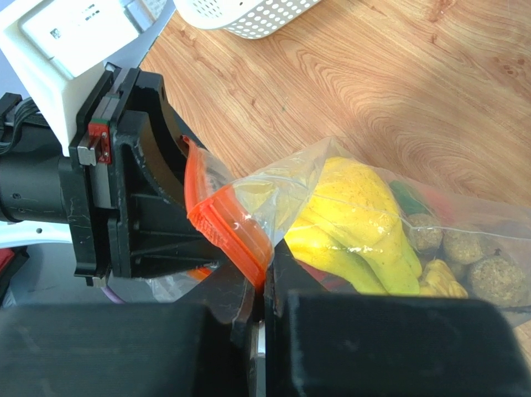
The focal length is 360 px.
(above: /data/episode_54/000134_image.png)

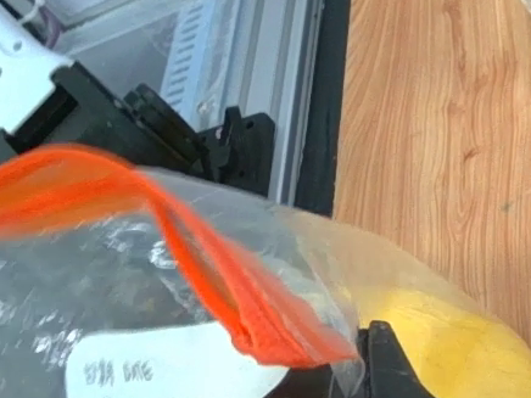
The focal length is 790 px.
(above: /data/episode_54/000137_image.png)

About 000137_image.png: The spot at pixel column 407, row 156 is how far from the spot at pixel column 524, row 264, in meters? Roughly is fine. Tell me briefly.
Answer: 0.11 metres
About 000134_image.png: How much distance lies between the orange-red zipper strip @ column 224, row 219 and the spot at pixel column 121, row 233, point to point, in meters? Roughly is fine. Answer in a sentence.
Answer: I'd say 0.10 metres.
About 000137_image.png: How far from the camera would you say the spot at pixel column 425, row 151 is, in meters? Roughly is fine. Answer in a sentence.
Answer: It's about 0.46 metres away.
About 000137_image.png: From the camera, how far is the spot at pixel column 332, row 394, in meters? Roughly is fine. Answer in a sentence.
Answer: Its depth is about 0.10 metres.
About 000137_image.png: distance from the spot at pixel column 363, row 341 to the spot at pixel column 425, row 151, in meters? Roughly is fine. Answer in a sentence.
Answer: I get 0.34 metres.
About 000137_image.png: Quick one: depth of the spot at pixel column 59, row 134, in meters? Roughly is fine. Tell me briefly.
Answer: Depth: 0.42 metres.
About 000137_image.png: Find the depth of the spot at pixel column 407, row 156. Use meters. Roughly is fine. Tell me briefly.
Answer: 0.46 metres.
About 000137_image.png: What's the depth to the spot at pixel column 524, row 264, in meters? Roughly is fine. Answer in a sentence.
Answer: It's roughly 0.38 metres from the lens.
